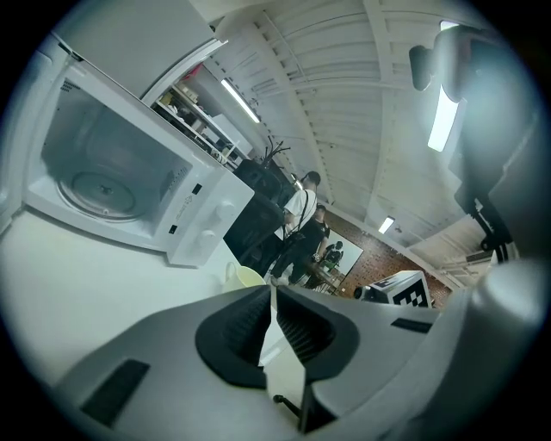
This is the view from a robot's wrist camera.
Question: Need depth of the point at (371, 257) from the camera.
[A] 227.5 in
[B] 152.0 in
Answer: [B]

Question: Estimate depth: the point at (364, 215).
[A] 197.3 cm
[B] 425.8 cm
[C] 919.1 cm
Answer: [B]

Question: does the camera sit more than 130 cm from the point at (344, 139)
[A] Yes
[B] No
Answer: [A]

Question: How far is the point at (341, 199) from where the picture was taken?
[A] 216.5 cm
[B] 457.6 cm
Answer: [B]

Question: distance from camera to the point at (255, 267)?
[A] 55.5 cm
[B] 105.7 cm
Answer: [B]

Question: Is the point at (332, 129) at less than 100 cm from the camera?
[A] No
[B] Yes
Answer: [A]

